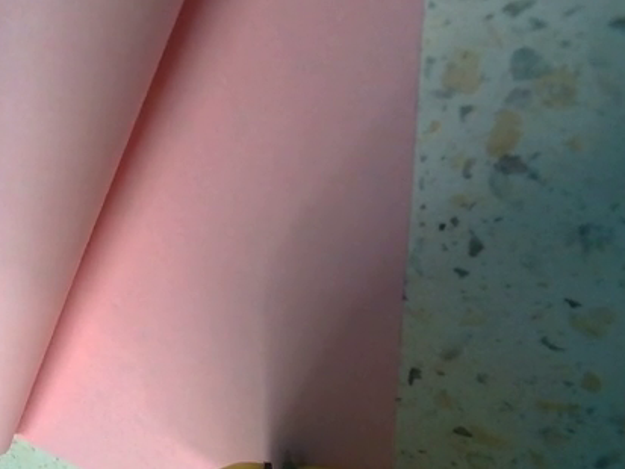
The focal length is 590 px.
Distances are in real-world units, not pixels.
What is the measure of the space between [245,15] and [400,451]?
0.058 m

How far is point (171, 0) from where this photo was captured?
67 millimetres

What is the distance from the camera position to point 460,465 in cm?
7.5

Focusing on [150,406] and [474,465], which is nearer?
[474,465]

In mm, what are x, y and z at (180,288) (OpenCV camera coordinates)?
(-20, 8, 87)

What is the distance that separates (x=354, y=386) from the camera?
0.257 feet

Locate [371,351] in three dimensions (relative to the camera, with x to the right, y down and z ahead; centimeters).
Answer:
(0.7, 1.5, 7.5)

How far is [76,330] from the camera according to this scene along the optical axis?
103 millimetres

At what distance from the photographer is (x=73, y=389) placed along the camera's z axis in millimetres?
110

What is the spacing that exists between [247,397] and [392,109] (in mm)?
49

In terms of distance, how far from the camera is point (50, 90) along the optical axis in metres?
0.069

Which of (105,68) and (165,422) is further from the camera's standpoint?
(165,422)

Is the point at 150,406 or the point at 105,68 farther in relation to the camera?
the point at 150,406

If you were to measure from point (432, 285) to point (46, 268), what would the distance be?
2.27 inches

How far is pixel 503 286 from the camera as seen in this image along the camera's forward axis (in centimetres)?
6.5

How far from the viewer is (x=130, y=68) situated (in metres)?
0.070

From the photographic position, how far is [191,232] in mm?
82

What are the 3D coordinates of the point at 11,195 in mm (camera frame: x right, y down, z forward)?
(-41, -5, 78)

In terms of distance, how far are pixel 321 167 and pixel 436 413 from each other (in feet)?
0.110

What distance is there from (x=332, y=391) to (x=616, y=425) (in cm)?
3.4

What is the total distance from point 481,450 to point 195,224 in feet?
0.154
